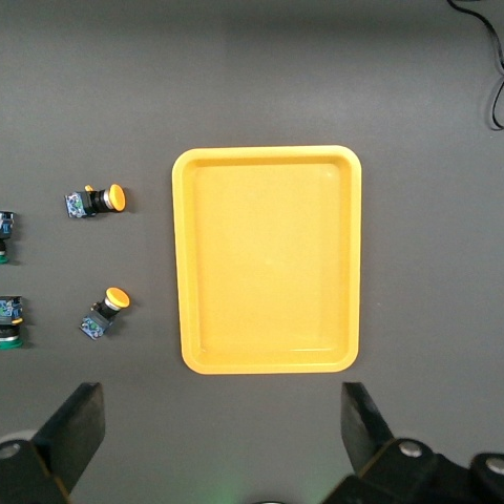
Edge to edge, the yellow tray spans 0.265 m.
The camera is separated from the yellow button @ (118, 198) by 0.584 m.
The distance between the lens and the yellow tray is 0.604 m.
